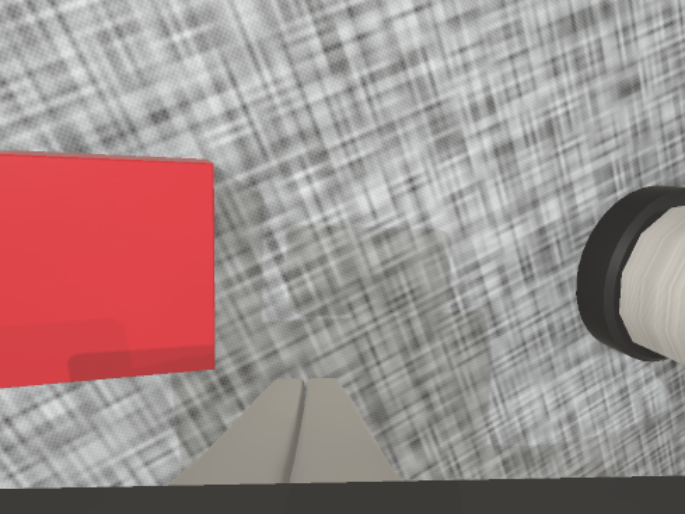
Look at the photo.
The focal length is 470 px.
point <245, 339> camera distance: 0.189 m
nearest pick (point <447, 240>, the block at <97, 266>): the block at <97, 266>
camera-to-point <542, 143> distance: 0.213 m
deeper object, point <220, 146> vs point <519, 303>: point <519, 303>
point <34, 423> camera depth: 0.171 m
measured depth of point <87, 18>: 0.150 m
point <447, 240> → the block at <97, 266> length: 0.143 m
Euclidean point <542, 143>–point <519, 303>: 0.076 m
